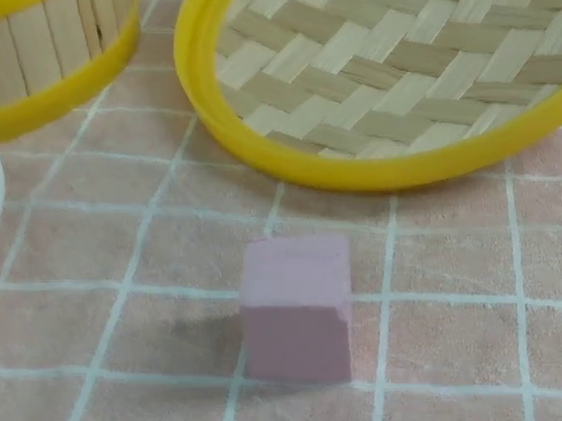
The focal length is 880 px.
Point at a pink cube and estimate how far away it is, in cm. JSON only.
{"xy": [294, 285], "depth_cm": 27.6}
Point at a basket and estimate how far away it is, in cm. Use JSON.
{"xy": [424, 30], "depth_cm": 42.5}
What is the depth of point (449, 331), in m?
0.31
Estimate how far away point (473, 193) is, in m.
0.37
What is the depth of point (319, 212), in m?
0.36
